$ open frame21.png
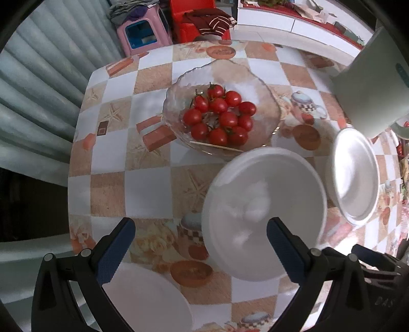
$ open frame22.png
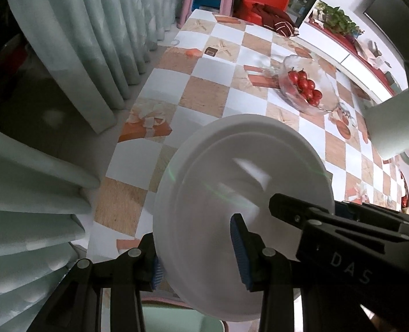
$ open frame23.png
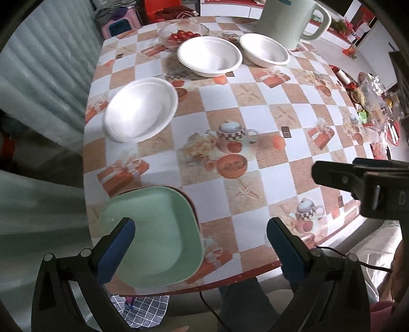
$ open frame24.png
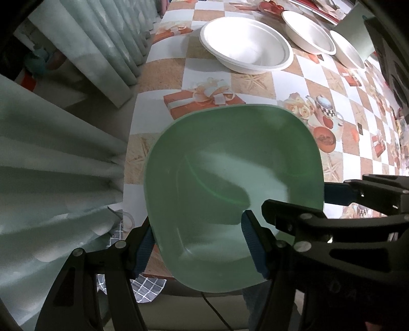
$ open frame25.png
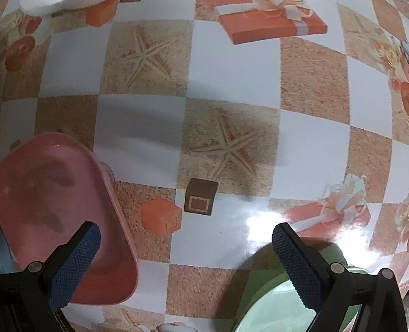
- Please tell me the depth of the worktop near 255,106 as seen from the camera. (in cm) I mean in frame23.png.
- Roughly 27.2 centimeters from the viewpoint.
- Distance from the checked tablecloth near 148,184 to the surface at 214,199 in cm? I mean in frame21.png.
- 9.5 centimeters or so.
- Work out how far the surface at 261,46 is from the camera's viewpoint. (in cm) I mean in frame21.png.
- About 21.9 centimeters from the camera.
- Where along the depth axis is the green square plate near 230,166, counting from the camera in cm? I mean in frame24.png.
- Maybe 14.3 centimeters.
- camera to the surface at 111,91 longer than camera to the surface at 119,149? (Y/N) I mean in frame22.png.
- Y
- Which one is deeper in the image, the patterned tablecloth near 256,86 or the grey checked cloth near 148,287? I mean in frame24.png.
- The more distant is the grey checked cloth.
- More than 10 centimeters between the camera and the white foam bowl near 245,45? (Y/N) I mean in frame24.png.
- Y
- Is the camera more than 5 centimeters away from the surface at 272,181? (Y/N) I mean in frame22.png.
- Y
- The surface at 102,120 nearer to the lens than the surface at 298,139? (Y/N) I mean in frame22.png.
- N
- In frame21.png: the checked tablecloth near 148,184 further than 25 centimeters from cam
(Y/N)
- N
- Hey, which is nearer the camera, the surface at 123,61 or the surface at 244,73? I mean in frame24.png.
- The surface at 244,73 is the nearer one.
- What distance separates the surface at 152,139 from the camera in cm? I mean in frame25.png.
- 19.6 centimeters or so.
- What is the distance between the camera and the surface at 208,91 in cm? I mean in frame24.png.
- It's 18.7 centimeters away.
